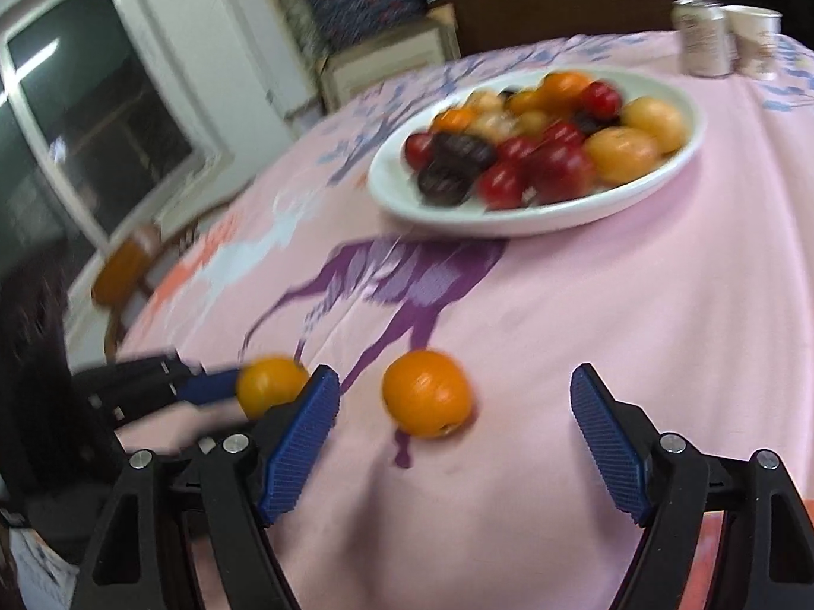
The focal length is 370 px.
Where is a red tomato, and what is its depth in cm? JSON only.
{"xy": [601, 100], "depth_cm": 21.4}
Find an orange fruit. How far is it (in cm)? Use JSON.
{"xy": [425, 392], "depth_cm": 13.2}
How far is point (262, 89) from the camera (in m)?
1.197
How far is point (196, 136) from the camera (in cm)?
107.2
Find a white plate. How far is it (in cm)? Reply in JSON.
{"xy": [604, 202], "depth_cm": 16.1}
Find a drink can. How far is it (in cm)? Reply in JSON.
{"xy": [699, 20], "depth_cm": 25.5}
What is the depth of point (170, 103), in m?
0.935
